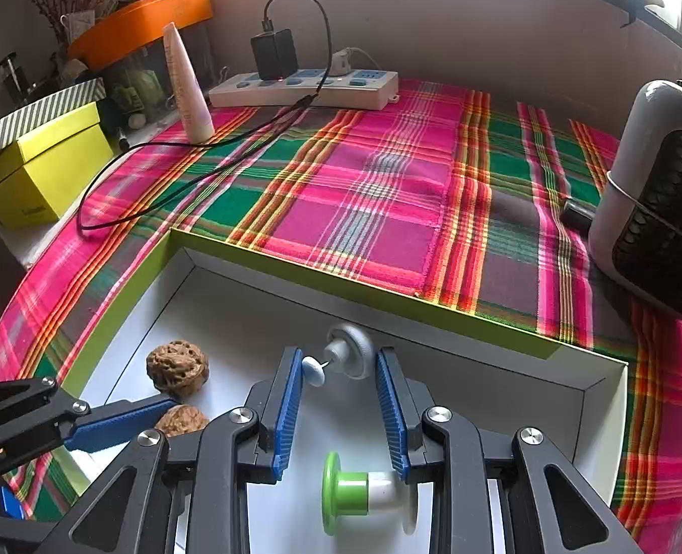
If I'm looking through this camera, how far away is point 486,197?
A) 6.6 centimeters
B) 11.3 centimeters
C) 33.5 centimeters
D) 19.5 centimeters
D)
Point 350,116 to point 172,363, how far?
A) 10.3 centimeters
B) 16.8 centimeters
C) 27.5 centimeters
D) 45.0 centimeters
C)
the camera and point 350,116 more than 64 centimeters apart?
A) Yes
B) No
B)
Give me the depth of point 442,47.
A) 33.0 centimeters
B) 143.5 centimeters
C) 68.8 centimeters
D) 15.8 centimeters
A)
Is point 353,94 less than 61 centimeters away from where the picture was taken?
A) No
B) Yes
B)
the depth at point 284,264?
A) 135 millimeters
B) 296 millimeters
A)
